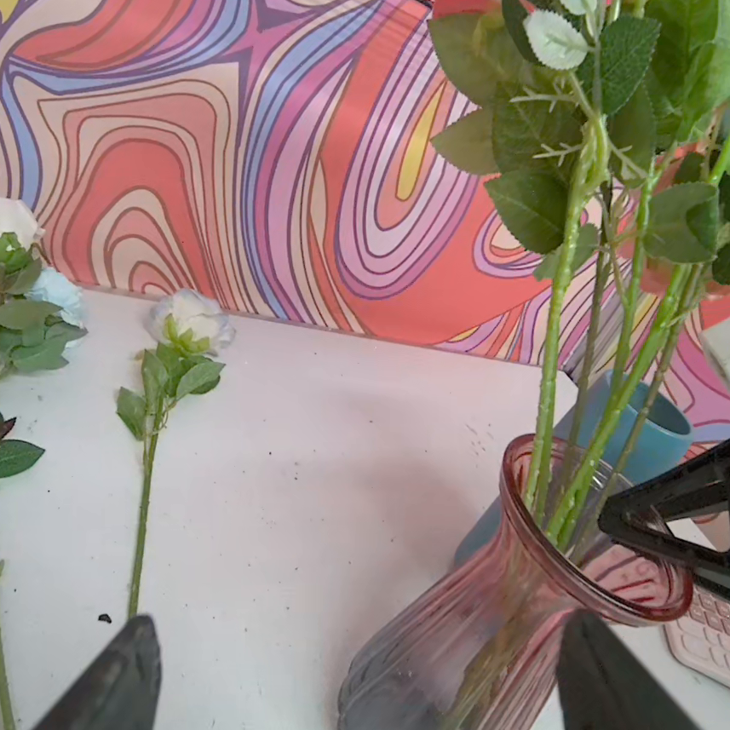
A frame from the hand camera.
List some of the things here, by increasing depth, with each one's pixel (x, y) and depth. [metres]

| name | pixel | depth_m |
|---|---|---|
| light blue artificial rose | [52, 287] | 0.487 |
| white artificial rose | [189, 320] | 0.564 |

